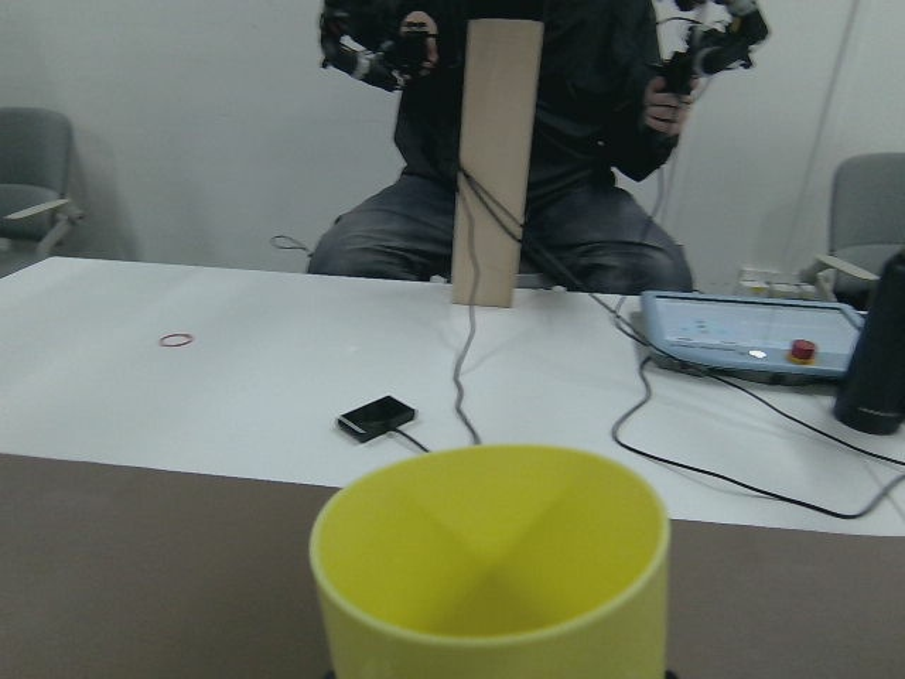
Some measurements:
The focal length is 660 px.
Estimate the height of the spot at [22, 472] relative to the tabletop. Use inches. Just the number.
4.2
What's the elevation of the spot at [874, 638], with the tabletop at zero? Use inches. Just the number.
4.4
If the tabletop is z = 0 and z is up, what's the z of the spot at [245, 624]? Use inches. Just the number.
4.4
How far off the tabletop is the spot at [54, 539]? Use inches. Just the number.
4.4
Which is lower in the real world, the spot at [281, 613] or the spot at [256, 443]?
spot at [256, 443]
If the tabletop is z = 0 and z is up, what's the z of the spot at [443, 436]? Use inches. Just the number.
0.0
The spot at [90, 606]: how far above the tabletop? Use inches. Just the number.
4.4
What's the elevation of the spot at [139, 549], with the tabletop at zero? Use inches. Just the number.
4.4
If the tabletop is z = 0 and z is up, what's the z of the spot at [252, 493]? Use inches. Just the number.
4.3
